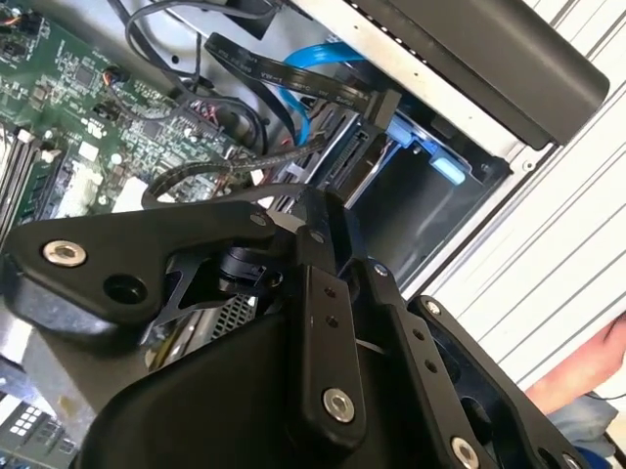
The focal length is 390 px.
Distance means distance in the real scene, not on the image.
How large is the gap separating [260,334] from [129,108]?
281 mm

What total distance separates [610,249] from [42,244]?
0.422m

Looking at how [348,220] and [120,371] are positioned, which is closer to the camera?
[120,371]

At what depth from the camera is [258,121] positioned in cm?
30.5

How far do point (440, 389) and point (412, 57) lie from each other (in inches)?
4.69

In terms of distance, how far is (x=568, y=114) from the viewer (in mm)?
151

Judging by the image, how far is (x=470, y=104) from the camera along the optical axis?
15.1 centimetres

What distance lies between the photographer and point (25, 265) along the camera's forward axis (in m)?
0.065

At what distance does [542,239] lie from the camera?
1.133ft

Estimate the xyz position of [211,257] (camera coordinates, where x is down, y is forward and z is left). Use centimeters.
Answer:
(0.6, 10.1, 2.6)

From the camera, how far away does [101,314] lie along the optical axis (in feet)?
0.213

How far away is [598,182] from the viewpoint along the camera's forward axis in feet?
1.047

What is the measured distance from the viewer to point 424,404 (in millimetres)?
72

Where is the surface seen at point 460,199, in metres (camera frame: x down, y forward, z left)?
(-0.016, 0.188, -0.072)

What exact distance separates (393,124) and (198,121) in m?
0.189

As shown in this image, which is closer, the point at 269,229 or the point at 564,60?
the point at 269,229

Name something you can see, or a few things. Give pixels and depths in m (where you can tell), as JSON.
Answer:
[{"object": "flat black connector", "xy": [379, 106], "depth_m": 0.137}, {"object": "blue wire", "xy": [319, 54]}]

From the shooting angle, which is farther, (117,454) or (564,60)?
(564,60)
